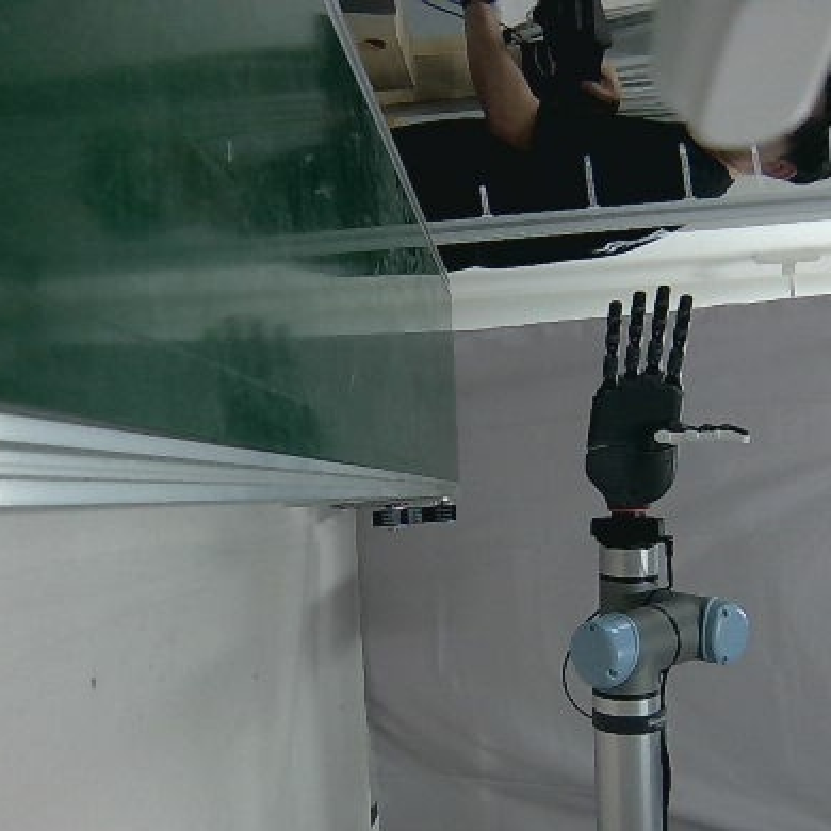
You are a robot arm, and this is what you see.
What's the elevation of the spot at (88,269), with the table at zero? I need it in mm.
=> 206 millimeters.
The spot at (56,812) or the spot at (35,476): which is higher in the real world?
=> The spot at (35,476).
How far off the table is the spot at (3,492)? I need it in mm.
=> 204 millimeters.
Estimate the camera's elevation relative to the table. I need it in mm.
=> 305 millimeters.
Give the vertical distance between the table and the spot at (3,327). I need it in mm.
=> 206 millimeters.
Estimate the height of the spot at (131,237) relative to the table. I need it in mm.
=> 205 millimeters.
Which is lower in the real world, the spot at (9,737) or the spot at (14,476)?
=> The spot at (9,737).
